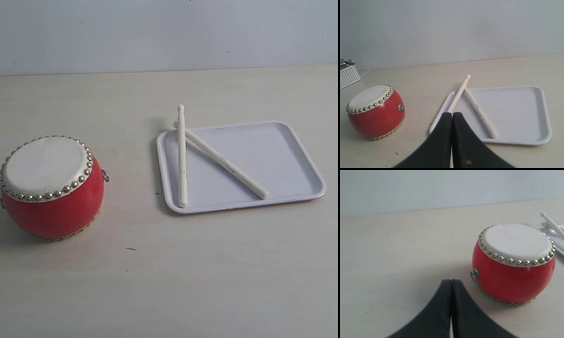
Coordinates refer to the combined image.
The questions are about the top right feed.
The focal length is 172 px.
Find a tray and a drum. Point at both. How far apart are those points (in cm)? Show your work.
Tray: pixel (522, 112), depth ~ 40.2 cm
Drum: pixel (374, 111), depth ~ 41.4 cm
Offset across the image ~ 34.7 cm
Depth offset = 41.4 - 40.2 = 1.2 cm
Distance = sqrt(offset across the image**2 + depth offset**2) = sqrt(34.7**2 + 1.2**2) = 34.7 cm
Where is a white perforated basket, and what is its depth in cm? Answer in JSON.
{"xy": [347, 74], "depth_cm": 95.7}
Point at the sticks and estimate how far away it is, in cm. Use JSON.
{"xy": [479, 110], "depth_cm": 43.7}
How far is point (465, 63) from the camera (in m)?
0.769
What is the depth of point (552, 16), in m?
0.555
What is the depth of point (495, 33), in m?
0.660
